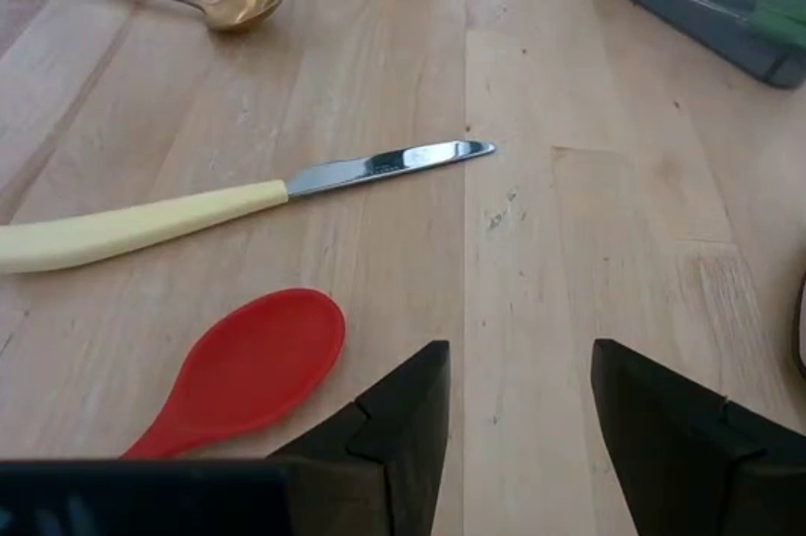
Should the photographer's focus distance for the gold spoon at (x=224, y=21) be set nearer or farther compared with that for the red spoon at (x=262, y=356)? farther
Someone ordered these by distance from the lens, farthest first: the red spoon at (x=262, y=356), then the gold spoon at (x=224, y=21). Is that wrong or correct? wrong
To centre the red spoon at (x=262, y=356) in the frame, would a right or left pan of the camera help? left
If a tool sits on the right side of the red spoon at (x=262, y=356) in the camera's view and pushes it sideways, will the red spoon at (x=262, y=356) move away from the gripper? yes
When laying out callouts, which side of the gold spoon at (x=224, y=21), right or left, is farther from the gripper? left
